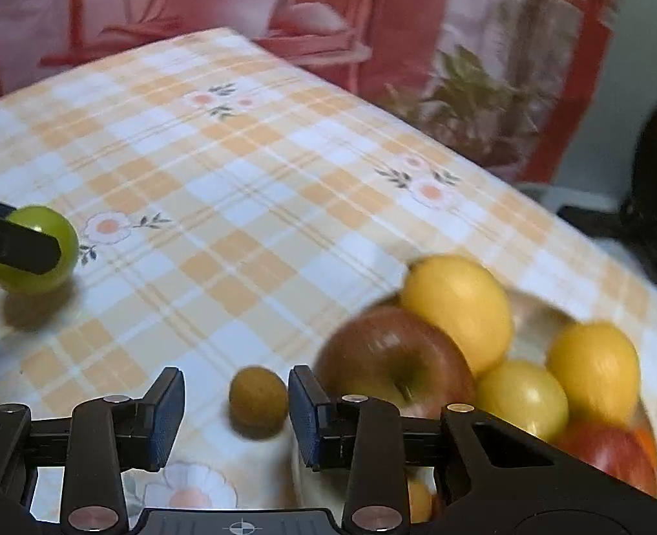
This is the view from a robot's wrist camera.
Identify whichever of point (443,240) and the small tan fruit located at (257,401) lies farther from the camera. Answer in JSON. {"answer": "point (443,240)"}
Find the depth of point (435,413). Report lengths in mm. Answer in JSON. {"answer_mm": 163}
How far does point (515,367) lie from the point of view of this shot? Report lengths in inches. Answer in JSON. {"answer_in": 7.8}
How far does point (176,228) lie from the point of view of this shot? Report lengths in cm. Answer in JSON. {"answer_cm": 28.1}
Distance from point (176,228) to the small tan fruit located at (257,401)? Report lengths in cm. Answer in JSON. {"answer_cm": 13.5}
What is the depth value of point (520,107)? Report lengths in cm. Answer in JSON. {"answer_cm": 79.1}
